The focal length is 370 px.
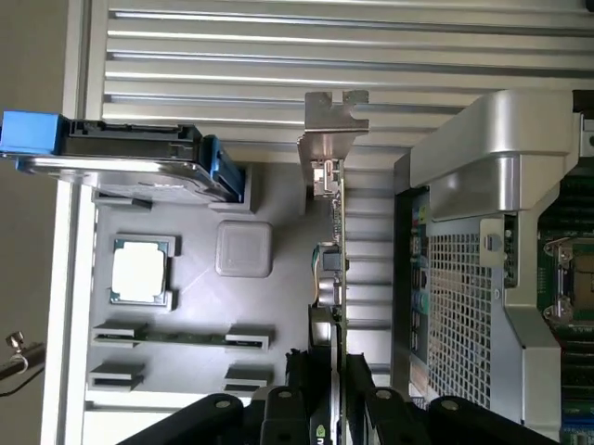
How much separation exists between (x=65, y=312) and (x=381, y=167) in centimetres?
31.4

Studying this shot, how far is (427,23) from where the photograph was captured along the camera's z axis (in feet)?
1.122

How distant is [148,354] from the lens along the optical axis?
31.9 centimetres

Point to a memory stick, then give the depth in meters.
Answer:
[182, 335], 0.315 meters

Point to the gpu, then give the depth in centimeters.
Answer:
(335, 268), 14.1 centimeters

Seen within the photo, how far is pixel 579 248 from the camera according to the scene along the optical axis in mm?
313

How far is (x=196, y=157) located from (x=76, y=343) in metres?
0.249

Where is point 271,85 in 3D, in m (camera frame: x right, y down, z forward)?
(-0.023, -0.131, 0.338)

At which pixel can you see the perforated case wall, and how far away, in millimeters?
(458, 315), 227 millimeters

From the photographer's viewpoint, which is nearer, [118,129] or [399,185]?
[118,129]

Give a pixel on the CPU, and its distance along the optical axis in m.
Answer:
(140, 270), 0.310 m

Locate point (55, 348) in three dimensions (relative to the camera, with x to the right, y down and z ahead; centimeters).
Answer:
(-21.5, 10.8, 32.2)

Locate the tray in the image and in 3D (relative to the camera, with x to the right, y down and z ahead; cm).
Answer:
[279,310], at (-1.4, 7.4, 32.2)

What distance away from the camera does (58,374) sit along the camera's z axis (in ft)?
1.052

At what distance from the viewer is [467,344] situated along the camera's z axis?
0.214m

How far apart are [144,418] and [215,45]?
34.7 cm

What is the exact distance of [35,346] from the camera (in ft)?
1.693

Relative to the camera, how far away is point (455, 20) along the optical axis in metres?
0.342

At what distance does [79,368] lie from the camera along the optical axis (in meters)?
0.324

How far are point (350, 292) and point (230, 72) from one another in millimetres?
231

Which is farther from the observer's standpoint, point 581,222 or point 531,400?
point 581,222

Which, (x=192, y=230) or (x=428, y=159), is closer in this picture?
(x=428, y=159)
